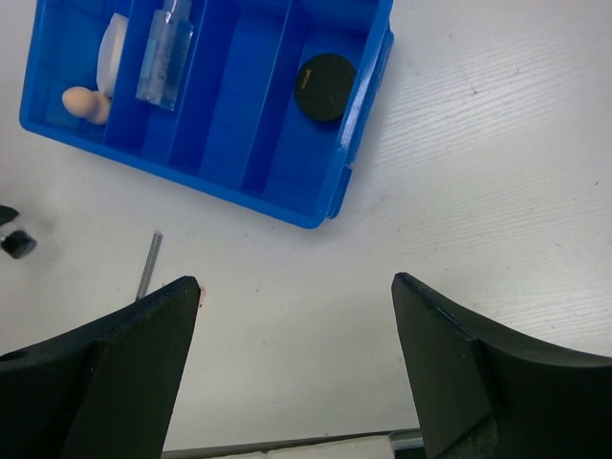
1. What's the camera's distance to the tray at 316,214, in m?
0.311
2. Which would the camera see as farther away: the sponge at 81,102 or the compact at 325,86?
sponge
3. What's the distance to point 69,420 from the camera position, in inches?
2.7
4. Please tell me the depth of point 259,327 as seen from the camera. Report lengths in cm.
42.3
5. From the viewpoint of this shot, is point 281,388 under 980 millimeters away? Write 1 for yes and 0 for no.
1
